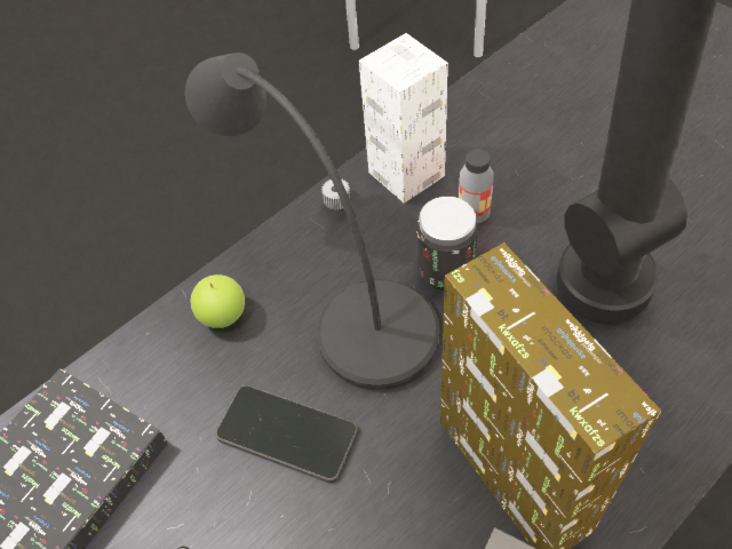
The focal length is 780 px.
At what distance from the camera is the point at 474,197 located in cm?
100.1

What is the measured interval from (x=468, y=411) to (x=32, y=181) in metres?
1.788

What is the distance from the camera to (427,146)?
1.020 m

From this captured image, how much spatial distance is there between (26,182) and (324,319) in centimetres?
154.7

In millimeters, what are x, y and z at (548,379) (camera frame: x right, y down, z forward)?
(136, 78, 586)

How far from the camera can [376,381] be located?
0.900m

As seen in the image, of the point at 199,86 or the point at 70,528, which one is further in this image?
the point at 199,86

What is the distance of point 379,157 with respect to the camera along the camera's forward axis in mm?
1053

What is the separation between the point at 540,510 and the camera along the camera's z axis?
2.355 ft

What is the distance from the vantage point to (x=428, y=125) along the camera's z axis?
0.990 m

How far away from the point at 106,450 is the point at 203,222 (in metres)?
1.249

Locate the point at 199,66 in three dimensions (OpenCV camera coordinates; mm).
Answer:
(-189, -236, 890)

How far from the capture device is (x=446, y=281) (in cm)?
65.0

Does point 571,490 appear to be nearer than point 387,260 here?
Yes

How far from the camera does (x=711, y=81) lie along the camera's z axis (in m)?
1.171

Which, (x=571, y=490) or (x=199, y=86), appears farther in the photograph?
(x=199, y=86)

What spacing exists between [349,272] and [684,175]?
0.479m
